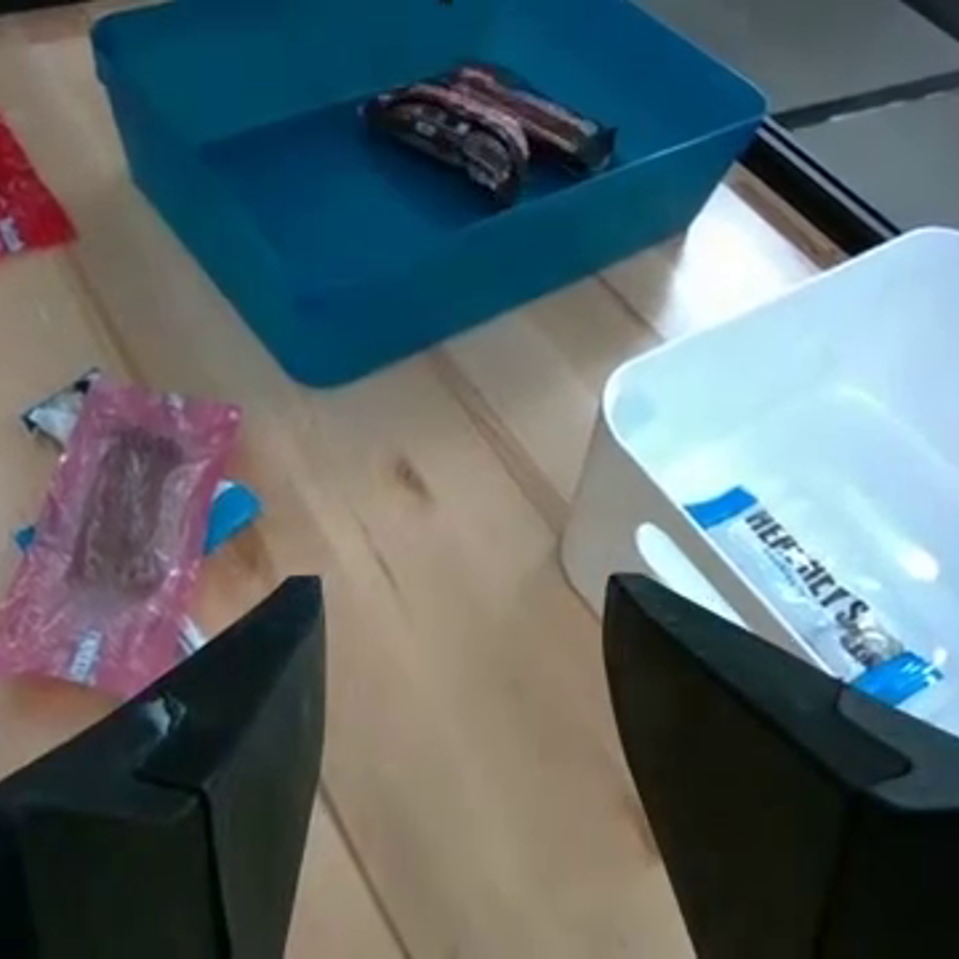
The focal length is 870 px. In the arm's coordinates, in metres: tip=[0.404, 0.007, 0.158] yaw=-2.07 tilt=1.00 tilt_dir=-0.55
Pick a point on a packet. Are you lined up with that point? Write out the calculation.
Packet: at (105, 576)
Where the gripper would land if lowered vertically: (400, 894)
Error right in the image ~ -0.094 m
Error up in the image ~ 0.085 m
Image right, in the arm's axes = (cos(yaw), sin(yaw)) = (cos(-2.07), sin(-2.07)) = (-0.479, -0.878)
Image up, in the arm's axes = (-sin(yaw), cos(yaw)) = (0.878, -0.479)
Move = error right * image right + error up * image up = -0.094 * (-0.479, -0.878) + 0.085 * (0.878, -0.479) = (0.120, 0.042) m
Target = tip + move = (0.404, 0.007) + (0.120, 0.042) = (0.524, 0.049) m
Distance to move = sqrt(0.120**2 + 0.042**2) = 0.127 m
Lined up (within 0.02 m)? 0.127 >= 0.02, so no
